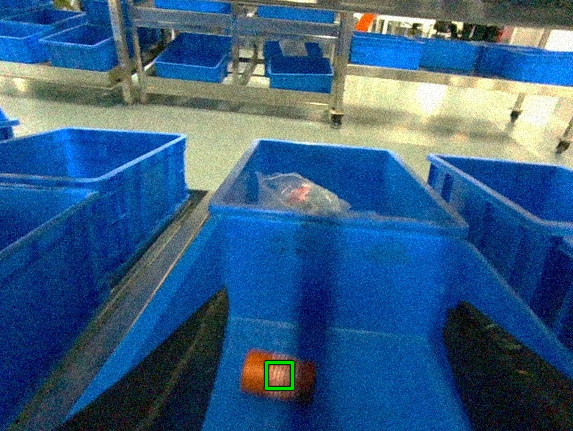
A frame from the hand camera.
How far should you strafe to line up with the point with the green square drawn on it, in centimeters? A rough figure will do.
3 cm left
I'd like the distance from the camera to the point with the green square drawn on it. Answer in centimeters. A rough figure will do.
Roughly 39 cm
